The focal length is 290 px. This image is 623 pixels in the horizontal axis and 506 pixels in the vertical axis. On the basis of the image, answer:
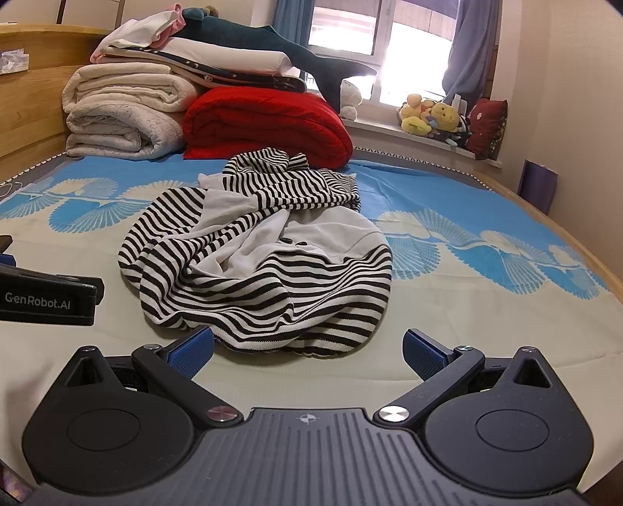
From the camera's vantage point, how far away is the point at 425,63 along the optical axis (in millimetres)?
1782

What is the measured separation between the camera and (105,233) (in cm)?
44.5

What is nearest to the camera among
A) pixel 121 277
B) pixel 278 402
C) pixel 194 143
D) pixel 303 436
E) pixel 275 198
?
pixel 303 436

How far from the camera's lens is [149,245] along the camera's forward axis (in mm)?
349

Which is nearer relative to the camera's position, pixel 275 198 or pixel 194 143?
pixel 275 198

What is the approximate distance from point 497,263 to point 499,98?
4.687ft

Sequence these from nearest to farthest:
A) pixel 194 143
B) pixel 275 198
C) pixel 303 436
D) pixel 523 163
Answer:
pixel 303 436 < pixel 275 198 < pixel 194 143 < pixel 523 163

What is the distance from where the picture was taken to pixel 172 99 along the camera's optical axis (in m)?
0.83

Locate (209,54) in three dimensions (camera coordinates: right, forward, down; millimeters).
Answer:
(-344, 817, -736)

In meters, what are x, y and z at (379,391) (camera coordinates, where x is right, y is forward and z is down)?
(0.071, 0.257, 0.127)

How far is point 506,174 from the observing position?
1319 mm

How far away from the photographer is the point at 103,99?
2.490ft

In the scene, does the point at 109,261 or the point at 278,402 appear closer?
the point at 278,402

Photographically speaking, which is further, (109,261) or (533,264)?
(533,264)

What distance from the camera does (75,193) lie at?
57.7 cm

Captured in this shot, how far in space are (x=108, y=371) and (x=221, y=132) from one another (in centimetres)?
94.7

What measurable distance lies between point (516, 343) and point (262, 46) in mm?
1188

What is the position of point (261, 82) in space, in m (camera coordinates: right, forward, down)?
(-0.154, 0.877, -0.616)

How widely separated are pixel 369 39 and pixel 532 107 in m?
1.35

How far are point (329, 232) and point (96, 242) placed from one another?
408mm

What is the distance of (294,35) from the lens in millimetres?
1547

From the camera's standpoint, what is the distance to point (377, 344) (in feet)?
1.02

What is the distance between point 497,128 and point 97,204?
5.923 ft
